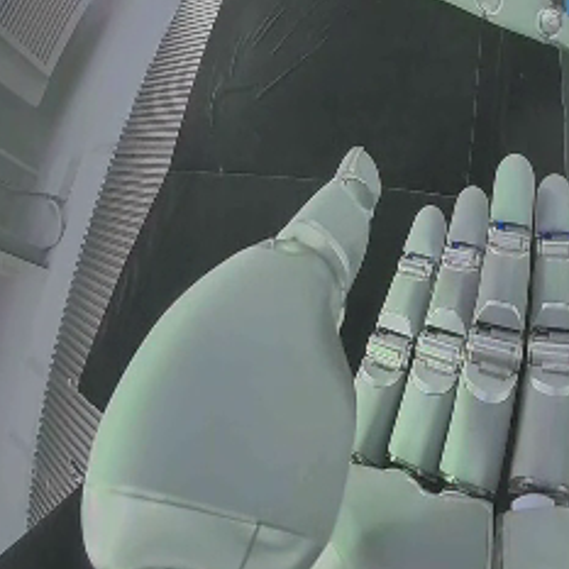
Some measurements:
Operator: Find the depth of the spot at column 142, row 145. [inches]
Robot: 53.9
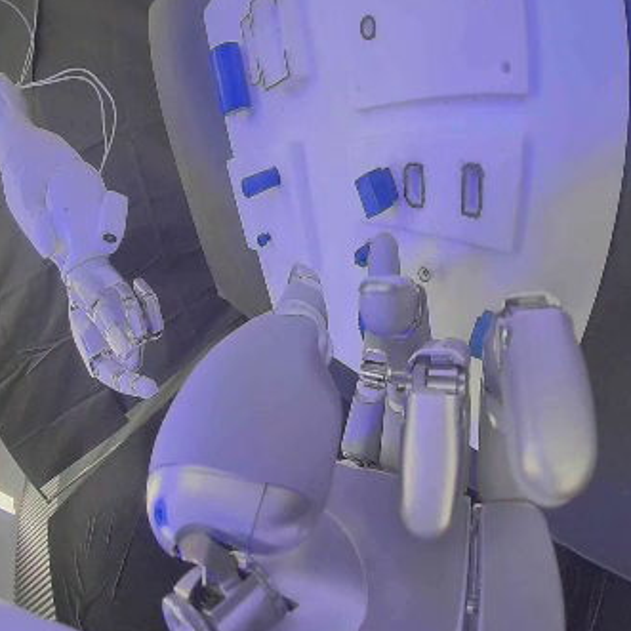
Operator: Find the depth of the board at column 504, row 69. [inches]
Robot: 3.0
